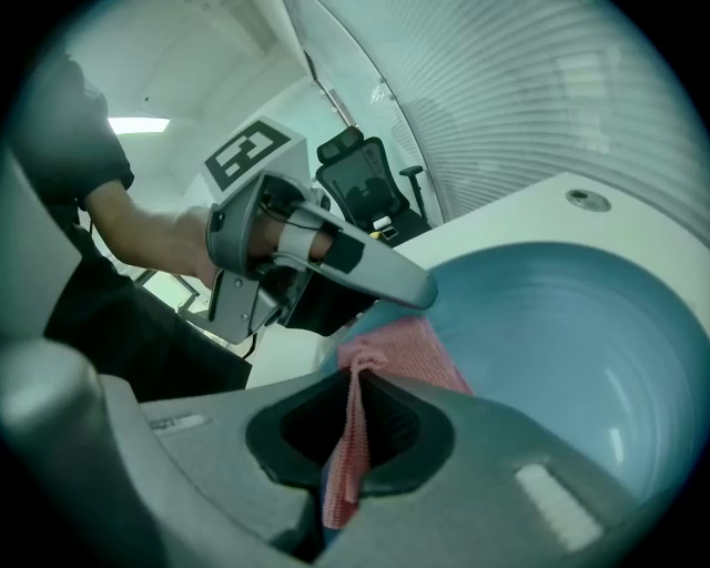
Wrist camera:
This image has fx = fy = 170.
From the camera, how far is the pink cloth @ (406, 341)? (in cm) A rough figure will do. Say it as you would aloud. Ten centimetres
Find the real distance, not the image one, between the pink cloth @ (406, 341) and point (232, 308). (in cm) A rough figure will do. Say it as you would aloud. Thirteen centimetres
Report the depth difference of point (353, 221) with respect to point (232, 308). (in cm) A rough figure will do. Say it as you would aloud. One hundred ten centimetres
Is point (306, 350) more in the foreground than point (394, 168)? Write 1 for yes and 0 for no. 1
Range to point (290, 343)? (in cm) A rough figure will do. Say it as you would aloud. Twenty centimetres
